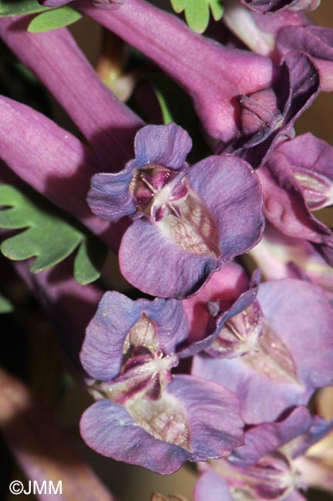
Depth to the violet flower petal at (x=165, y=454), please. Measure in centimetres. 7.9
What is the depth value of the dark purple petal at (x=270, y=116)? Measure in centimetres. 8.1
